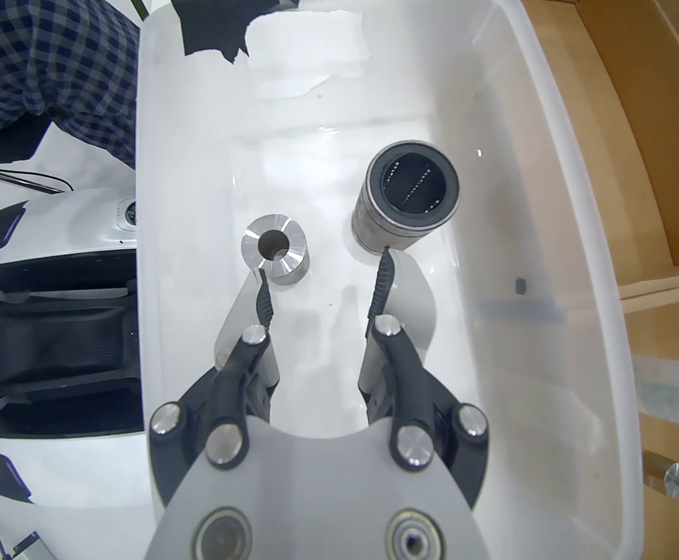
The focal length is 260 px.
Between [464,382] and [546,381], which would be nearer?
[546,381]

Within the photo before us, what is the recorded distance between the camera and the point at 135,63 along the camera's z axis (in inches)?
12.55

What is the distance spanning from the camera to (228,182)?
20.3 cm

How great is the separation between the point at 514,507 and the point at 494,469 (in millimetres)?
33

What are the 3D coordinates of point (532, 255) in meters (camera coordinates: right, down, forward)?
(0.108, -0.007, 0.129)

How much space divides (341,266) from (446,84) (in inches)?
6.03

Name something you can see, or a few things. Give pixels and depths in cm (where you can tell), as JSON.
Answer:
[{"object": "larger black-ended linear bearing", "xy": [406, 193], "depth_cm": 16.4}, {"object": "small silver bushing", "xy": [275, 249], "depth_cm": 15.5}, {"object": "clear plastic bin", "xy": [562, 175]}]

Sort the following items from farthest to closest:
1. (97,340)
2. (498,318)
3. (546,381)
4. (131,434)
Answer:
(97,340) > (131,434) > (498,318) > (546,381)

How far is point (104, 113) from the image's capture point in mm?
340

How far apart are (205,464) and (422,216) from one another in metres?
0.127

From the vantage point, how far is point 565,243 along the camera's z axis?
0.109 meters

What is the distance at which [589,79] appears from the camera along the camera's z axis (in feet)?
0.715

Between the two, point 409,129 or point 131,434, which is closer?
point 409,129

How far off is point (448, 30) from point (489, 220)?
0.379 feet

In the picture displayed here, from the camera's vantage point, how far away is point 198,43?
133mm

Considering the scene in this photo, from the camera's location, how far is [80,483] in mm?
373

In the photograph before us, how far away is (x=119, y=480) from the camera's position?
37.7 centimetres

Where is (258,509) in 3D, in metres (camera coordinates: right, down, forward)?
(-0.014, 0.047, 0.047)
